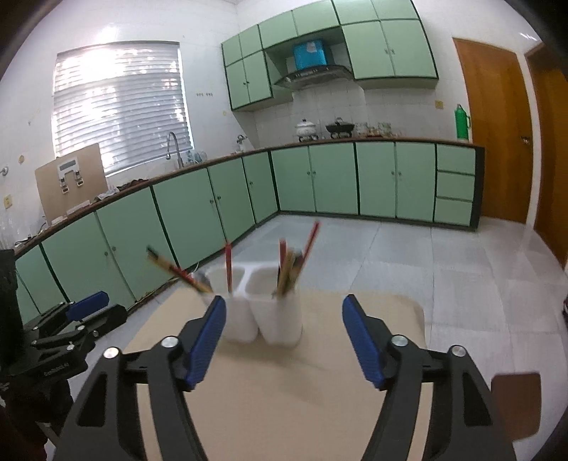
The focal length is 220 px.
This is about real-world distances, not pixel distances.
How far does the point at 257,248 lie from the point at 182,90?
1.886 m

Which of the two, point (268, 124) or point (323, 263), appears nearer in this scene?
point (323, 263)

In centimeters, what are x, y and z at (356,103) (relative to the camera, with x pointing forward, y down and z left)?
(198.1, -154.0, -80.1)

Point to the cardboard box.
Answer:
[71,181]

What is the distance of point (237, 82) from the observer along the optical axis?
82.79 inches

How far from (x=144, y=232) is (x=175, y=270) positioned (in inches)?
49.70

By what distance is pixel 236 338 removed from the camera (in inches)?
13.72

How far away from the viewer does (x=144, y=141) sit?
5.124 ft

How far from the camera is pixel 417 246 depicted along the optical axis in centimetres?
143.4

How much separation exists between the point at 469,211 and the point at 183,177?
2357mm

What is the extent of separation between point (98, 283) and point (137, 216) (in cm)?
51.9

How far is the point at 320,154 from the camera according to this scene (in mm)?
1963

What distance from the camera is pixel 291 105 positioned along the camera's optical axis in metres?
2.389

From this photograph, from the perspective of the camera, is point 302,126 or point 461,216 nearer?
point 461,216

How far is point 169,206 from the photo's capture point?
4.542ft

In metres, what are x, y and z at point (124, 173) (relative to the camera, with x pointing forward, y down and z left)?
(1.457, -0.595, 1.390)

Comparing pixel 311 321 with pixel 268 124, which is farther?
pixel 268 124

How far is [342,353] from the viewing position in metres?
0.300
